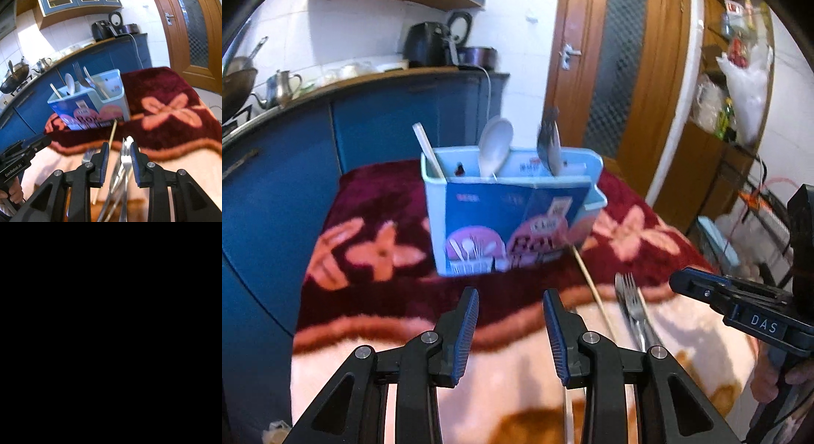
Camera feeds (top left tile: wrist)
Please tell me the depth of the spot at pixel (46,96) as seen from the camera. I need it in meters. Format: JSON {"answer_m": 0.588}
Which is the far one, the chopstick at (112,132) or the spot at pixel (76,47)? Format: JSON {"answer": "spot at pixel (76,47)"}
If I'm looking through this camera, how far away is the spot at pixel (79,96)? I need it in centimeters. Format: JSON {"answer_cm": 19.6}
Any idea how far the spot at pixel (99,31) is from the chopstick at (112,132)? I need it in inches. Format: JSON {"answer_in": 45.9}
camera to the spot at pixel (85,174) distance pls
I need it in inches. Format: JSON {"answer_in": 2.5}
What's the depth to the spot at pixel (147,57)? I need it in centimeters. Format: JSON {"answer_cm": 126.6}
